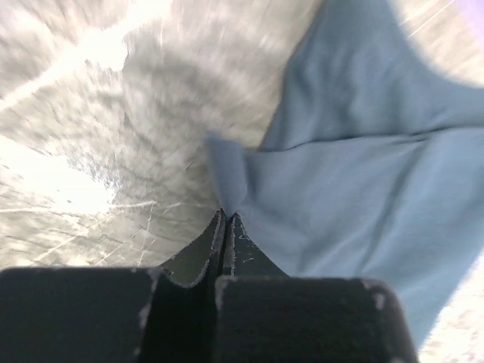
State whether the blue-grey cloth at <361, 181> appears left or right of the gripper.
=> right
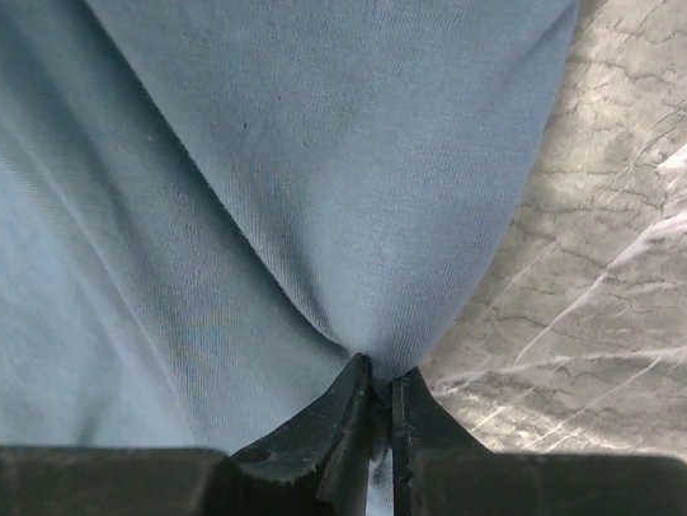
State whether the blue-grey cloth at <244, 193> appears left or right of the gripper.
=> left
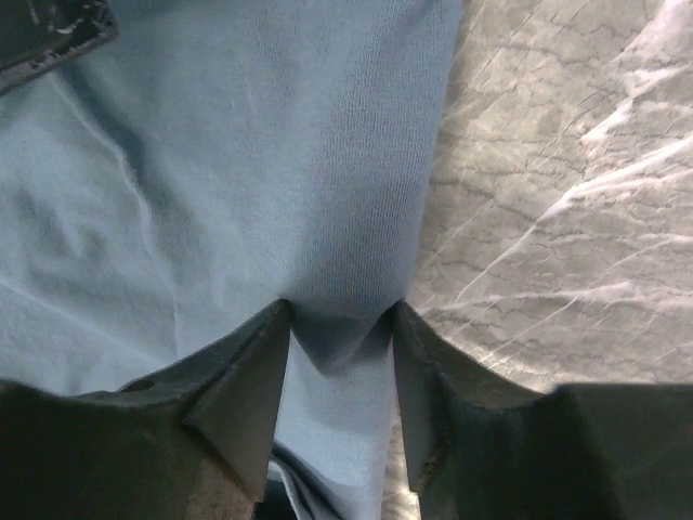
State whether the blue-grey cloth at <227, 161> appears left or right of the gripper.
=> left
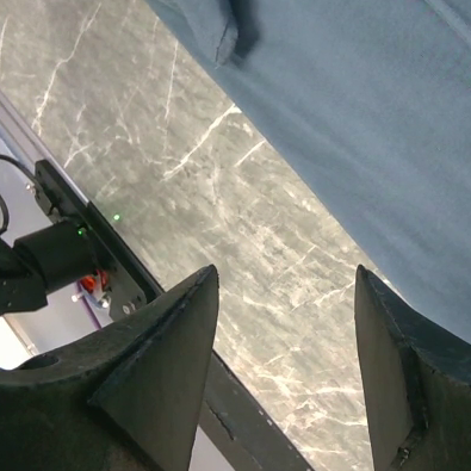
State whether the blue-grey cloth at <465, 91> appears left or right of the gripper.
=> right
